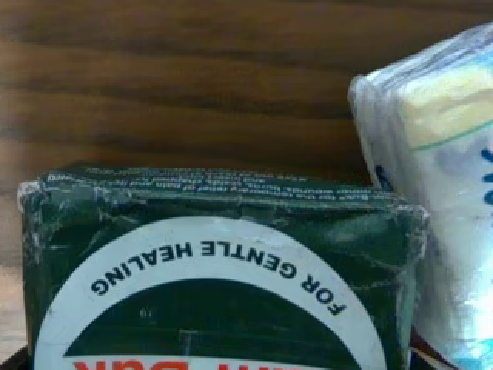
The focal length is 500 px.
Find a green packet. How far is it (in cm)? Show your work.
Position in the image: (221, 281)
Opposite edges: (27, 316), (408, 330)
Apparent size = sqrt((408 - 27)^2 + (330 - 316)^2) = 381 px
True size: about 5.8 cm
Depth = focal length * true size / apparent size = 500 * 5.8 / 381 = 7.6 cm
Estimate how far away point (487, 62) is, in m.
0.067
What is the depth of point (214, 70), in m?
0.101
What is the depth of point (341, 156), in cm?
10.5
